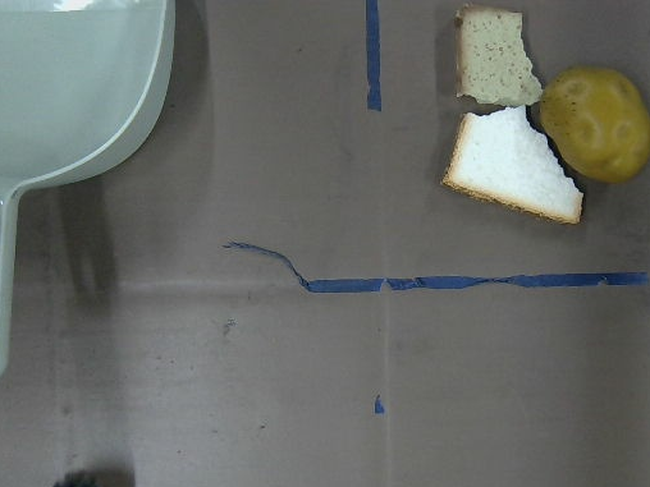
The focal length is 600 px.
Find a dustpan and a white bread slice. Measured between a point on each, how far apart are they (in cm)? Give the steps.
Dustpan: at (69, 73), depth ≈ 44.6 cm
White bread slice: at (504, 165), depth ≈ 44.8 cm
Difference in the image plane ≈ 33.5 cm
Depth difference = 44.8 − 44.6 = 0.2 cm
Total distance = √(difference in the image plane² + depth difference²) = √(33.5² + 0.2²) = 33.5 cm
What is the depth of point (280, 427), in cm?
46.7
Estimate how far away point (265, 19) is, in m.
0.452
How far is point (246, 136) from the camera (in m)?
0.455
